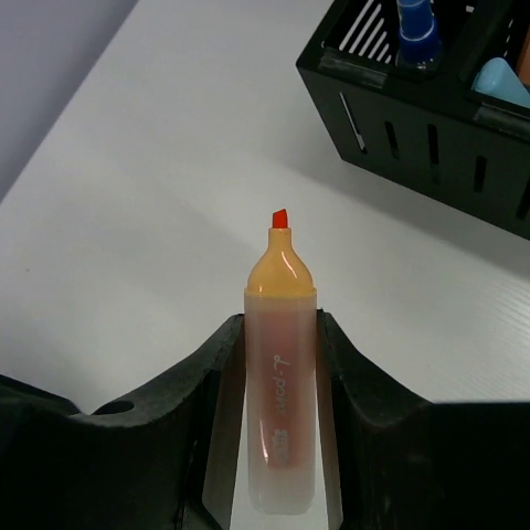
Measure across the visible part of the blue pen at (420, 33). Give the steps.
Actual size ≈ 2.2 cm
Opposite edges: (397, 35), (437, 33)
Size in pixels = √((437 - 397)² + (35 - 33)²) = 40 px
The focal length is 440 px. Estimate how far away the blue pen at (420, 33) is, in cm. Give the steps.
Distance from the camera = focal length · actual size / size in pixels = 440 · 2.2 / 40 = 24.2 cm
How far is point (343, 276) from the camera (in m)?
0.358
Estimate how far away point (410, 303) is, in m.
0.335
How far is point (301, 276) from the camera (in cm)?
14.0
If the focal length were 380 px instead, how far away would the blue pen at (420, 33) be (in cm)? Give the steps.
Distance from the camera = focal length · actual size / size in pixels = 380 · 2.2 / 40 = 20.9 cm
